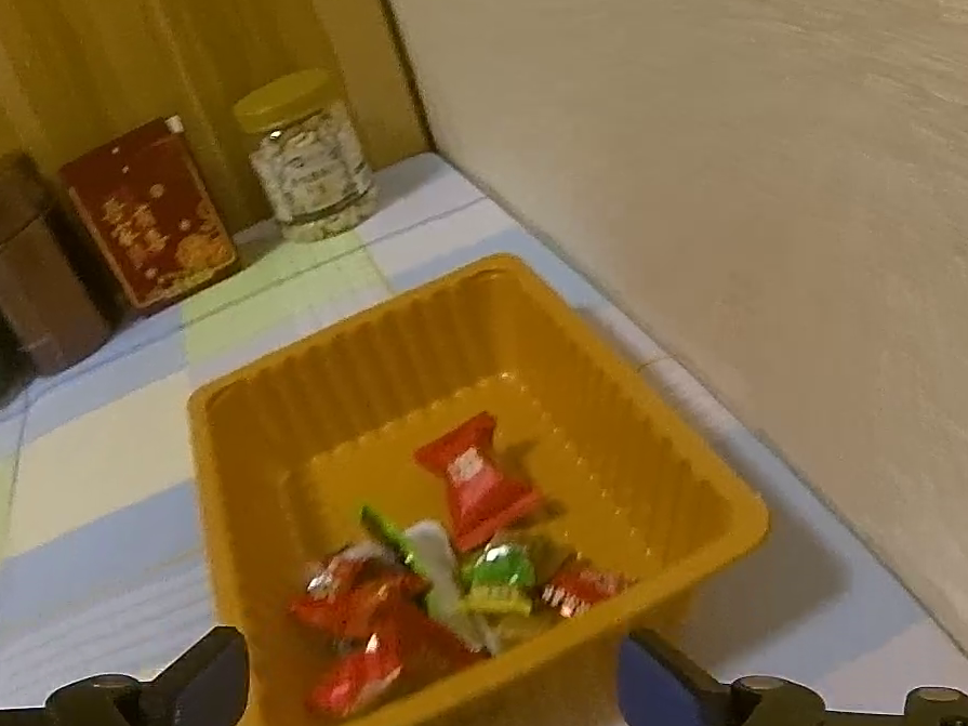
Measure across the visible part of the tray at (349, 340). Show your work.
Physical size ≈ 21.5 cm
Opposite edges: (213, 607), (664, 398)
Size in pixels = √((664 - 213)² + (607 - 398)²) = 497 px
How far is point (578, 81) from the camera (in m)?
0.418
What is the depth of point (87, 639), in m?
0.436
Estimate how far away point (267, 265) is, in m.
0.714
